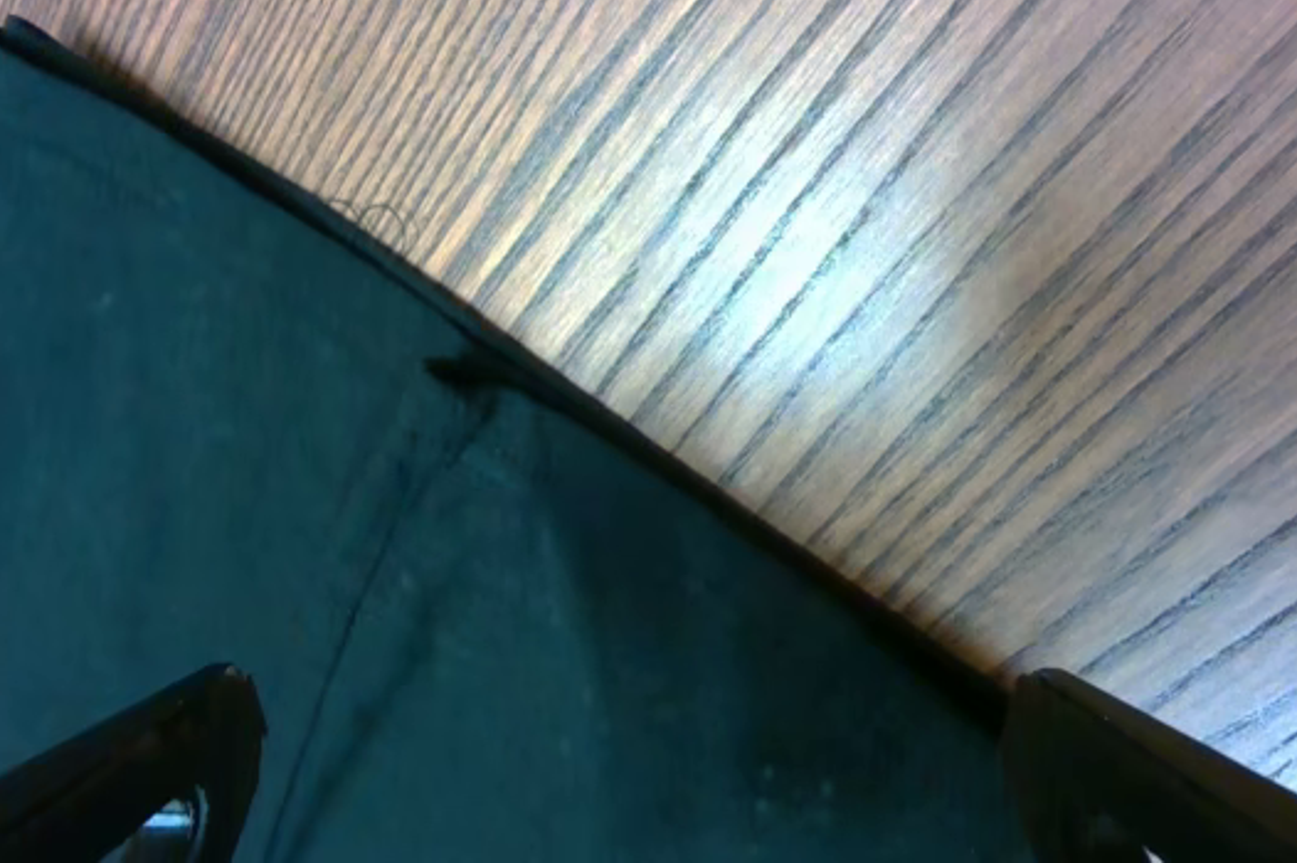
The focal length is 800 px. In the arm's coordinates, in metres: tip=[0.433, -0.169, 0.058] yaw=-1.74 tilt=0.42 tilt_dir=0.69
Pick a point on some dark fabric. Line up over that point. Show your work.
Dark fabric: pixel (213, 454)
Where the gripper would land: (737, 549)
Error right in the picture ≈ -0.130 m
Error up in the picture ≈ 0.008 m
Picture right, in the arm's axes = (cos(yaw), sin(yaw)) = (cos(-1.74), sin(-1.74)) = (-0.168, -0.986)
Picture up, in the arm's axes = (-sin(yaw), cos(yaw)) = (0.986, -0.168)
Move = error right × picture right + error up × picture up = -0.130 × (-0.168, -0.986) + 0.008 × (0.986, -0.168) = (0.030, 0.127) m
New position = tip + move = (0.433, -0.169) + (0.030, 0.127) = (0.463, -0.042) m
Distance to move = √(0.030² + 0.127²) = 0.130 m
Already lined up (within 0.02 m)? 0.130 ≥ 0.02, so no
